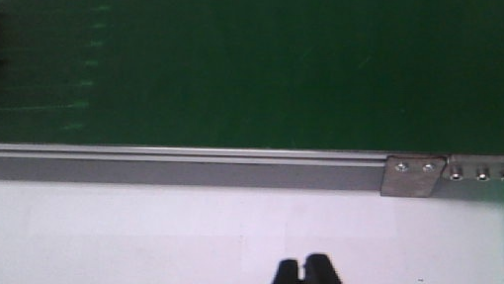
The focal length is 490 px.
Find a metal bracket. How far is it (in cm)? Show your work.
Location: (409, 175)
Edge pixels: (383, 177), (439, 177)
Span in the image = 439 - 383 = 56 px
Actual span ≈ 3.4 cm
Distance from the camera = focal length * actual span / span in the image = 490 * 3.4 / 56 = 29.8 cm
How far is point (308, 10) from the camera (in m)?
0.33
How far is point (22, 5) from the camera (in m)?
0.34
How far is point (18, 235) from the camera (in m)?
0.35
